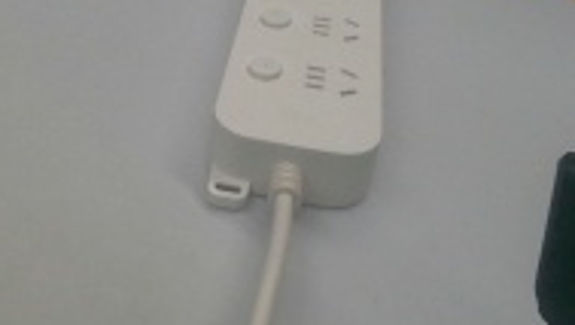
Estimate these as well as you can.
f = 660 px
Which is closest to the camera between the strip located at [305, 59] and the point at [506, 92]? The strip located at [305, 59].
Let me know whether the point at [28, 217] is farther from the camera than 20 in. No.
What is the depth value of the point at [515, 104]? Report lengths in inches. 14.1 in.
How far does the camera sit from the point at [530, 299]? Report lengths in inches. 10.5 in.
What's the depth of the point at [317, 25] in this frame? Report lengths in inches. 12.7 in.
